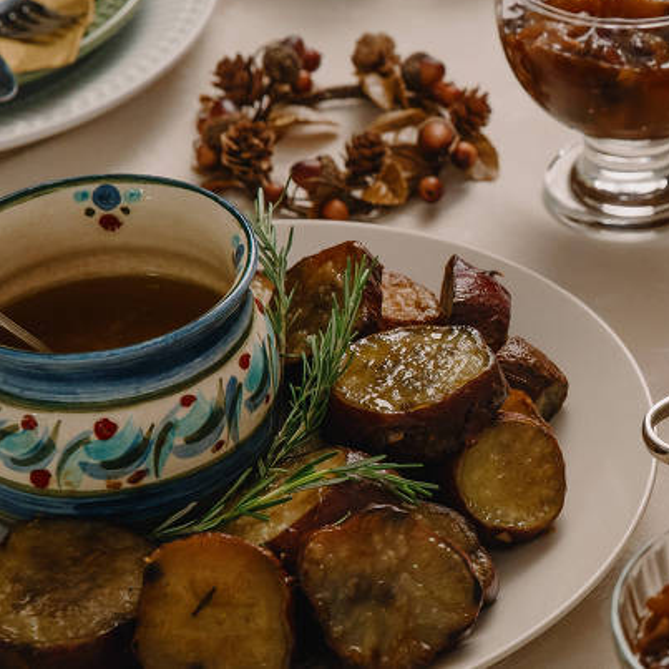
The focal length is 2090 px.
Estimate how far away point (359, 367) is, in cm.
65.0
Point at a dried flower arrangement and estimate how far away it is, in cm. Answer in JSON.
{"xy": [367, 155], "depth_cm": 84.9}
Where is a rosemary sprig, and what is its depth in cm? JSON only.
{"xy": [299, 415], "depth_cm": 64.5}
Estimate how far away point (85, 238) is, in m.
0.65
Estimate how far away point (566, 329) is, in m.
0.72
